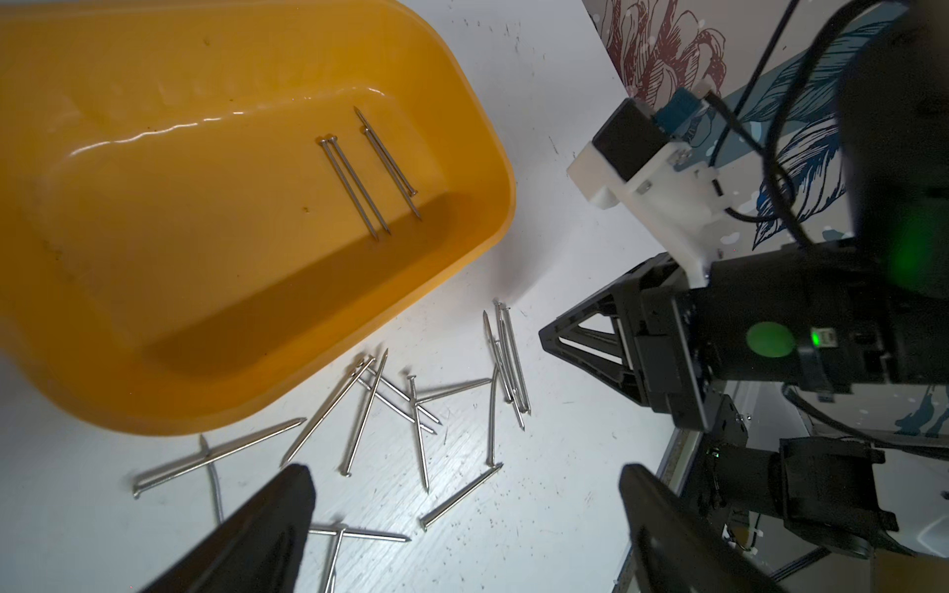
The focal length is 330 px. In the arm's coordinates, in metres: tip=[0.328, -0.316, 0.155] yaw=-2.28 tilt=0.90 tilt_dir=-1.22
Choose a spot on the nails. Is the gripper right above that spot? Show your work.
Nails: at (366, 410)
Where the gripper would land: (354, 434)
Offset right in the picture: about 0.006 m
Offset up in the picture: about 0.013 m
Picture right, in the arm's axes = (cos(yaw), sin(yaw)) = (cos(-2.28), sin(-2.28)) = (-0.651, -0.759)
Picture up, in the arm's axes = (-sin(yaw), cos(yaw)) = (0.759, -0.651)
Move = offset right * picture right + offset up * picture up = 0.006 * (-0.651, -0.759) + 0.013 * (0.759, -0.651) = (0.006, -0.013) m
Goal = tip + move = (0.328, -0.316) + (0.006, -0.013) = (0.334, -0.329) m
Distance to move = sqrt(0.006^2 + (-0.013)^2) = 0.014 m
Lined up (within 0.02 m)? 0.014 < 0.02, so yes
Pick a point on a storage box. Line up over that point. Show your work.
Storage box: at (154, 266)
Where the gripper would land: (354, 434)
Offset right in the picture: about -0.109 m
Offset up in the picture: about 0.083 m
Picture right, in the arm's axes = (cos(yaw), sin(yaw)) = (cos(-2.28), sin(-2.28)) = (-0.651, -0.759)
Picture up, in the arm's axes = (-sin(yaw), cos(yaw)) = (0.759, -0.651)
Move = offset right * picture right + offset up * picture up = -0.109 * (-0.651, -0.759) + 0.083 * (0.759, -0.651) = (0.134, 0.029) m
Goal = tip + move = (0.328, -0.316) + (0.134, 0.029) = (0.462, -0.287) m
Distance to move = sqrt(0.134^2 + 0.029^2) = 0.137 m
Lined up before moving (within 0.02 m)? 0.137 >= 0.02, so no
